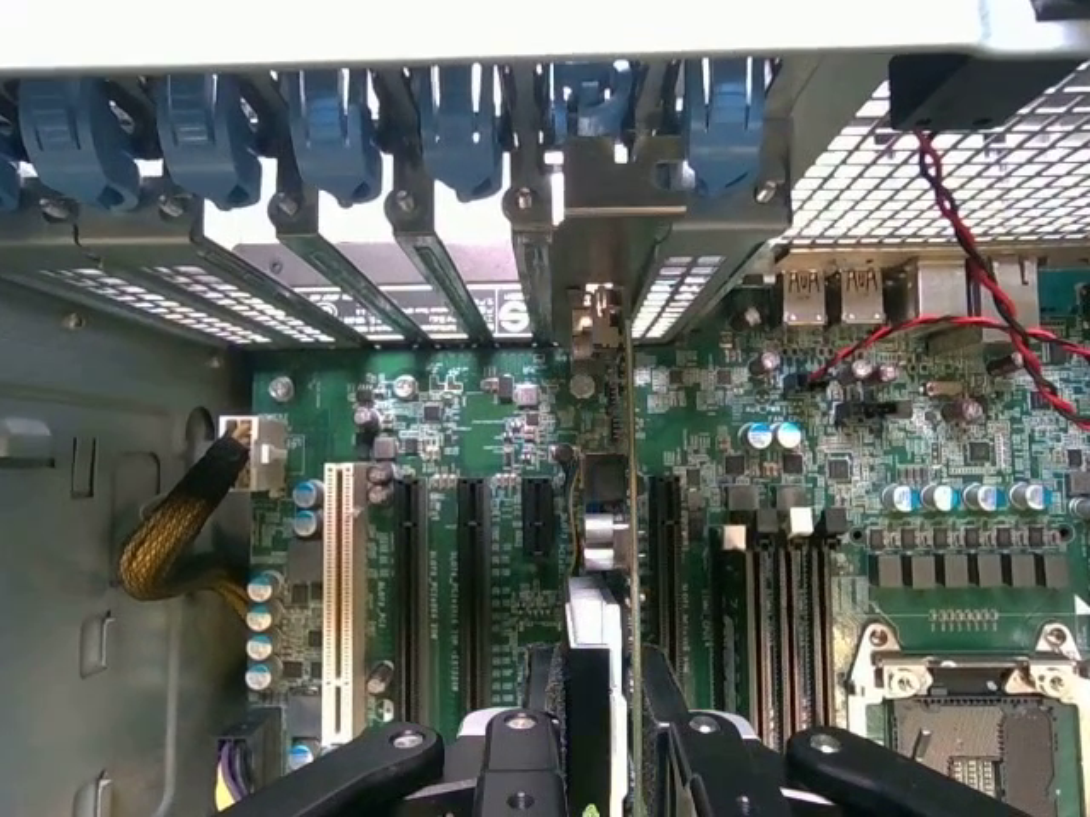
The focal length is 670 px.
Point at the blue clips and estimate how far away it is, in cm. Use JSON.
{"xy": [322, 130], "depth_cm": 10.1}
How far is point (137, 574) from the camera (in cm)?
15.4
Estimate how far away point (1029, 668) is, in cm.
20.9
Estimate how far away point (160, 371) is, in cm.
18.7
